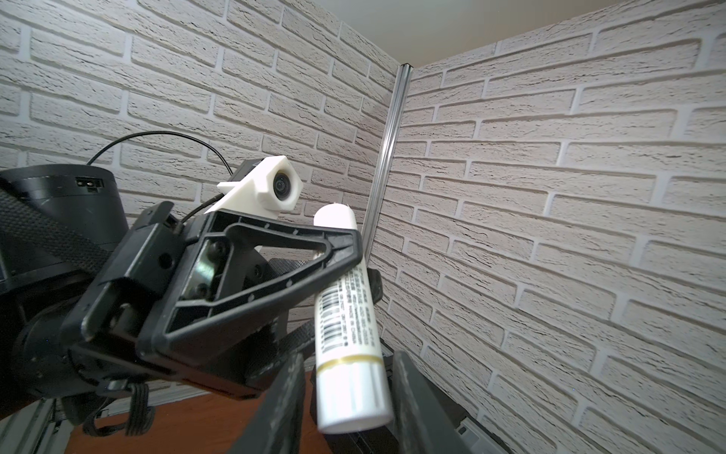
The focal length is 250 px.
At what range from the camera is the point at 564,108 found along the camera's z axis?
50.6 centimetres

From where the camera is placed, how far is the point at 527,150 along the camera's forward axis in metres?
0.553

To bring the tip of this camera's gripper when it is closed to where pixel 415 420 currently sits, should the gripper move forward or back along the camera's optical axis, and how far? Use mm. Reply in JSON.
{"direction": "back", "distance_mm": 24}

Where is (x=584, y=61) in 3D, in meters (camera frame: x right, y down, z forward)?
(0.449, -0.287, 0.487)

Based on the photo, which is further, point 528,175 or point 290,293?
point 528,175

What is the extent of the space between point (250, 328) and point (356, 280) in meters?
0.051

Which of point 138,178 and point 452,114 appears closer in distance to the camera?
point 138,178

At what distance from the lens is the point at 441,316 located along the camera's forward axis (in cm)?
68.7

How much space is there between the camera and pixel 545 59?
21.30 inches

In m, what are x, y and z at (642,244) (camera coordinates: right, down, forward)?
(0.467, 0.032, 0.407)

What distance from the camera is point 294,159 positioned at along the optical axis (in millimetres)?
731

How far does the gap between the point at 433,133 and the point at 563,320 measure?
0.530 metres

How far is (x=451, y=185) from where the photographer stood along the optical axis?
70.0cm

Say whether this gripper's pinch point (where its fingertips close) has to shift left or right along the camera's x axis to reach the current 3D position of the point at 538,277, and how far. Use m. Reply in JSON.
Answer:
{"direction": "right", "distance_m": 0.381}

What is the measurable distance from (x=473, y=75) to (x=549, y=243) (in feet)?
1.454

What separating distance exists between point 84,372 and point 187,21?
643 mm

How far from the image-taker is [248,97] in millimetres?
629

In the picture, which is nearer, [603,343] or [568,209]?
[603,343]

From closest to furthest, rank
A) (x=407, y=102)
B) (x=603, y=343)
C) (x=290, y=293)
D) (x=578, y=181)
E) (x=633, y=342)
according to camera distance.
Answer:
(x=290, y=293) → (x=633, y=342) → (x=603, y=343) → (x=578, y=181) → (x=407, y=102)

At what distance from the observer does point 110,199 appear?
187mm

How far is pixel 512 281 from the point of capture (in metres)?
0.555

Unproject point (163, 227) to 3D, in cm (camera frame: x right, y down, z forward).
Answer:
(-9.3, 0.2, 12.7)

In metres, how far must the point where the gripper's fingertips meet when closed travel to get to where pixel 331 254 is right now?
0.043

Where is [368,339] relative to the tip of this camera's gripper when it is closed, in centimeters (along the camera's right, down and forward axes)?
(0.6, -1.0, 0.0)

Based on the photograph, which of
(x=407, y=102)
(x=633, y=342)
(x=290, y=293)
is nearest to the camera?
(x=290, y=293)

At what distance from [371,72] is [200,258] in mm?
836

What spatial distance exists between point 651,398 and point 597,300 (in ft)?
0.442
